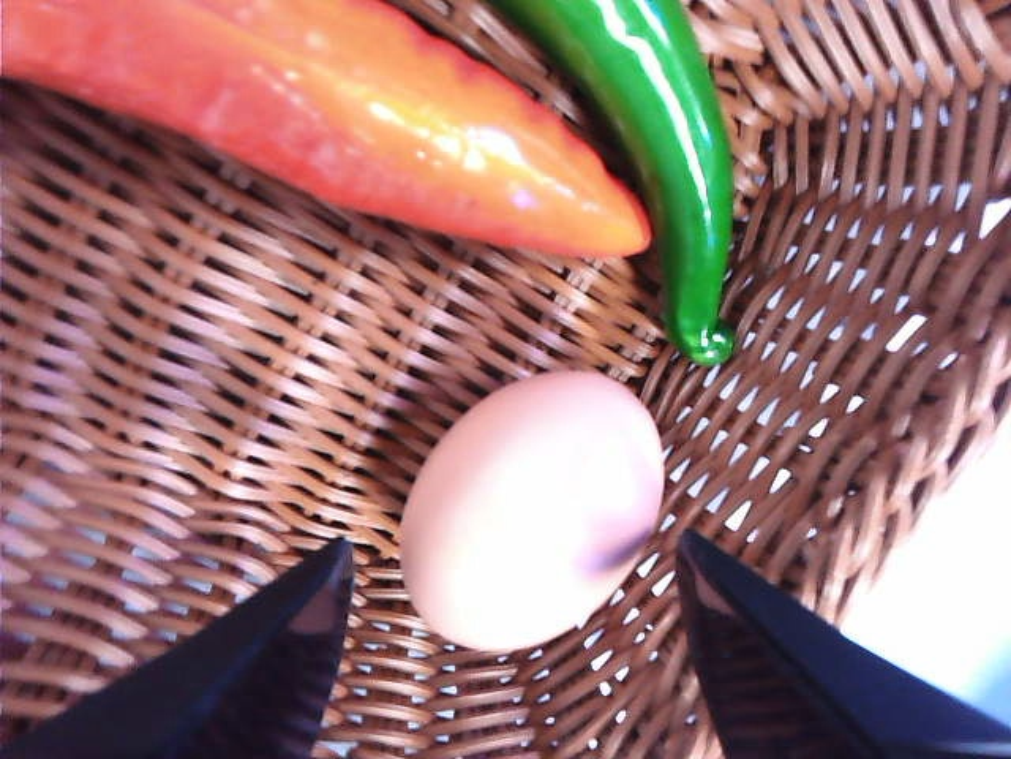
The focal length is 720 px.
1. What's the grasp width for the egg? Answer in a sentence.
For the egg, the width is 2.3 inches.
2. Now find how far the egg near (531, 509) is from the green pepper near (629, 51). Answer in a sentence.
As the crow flies, the green pepper near (629, 51) to the egg near (531, 509) is 3.1 inches.
